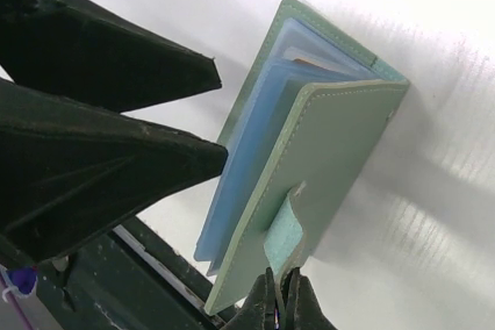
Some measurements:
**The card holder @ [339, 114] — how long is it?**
13.9 cm

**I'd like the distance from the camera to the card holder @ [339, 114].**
16.0 cm

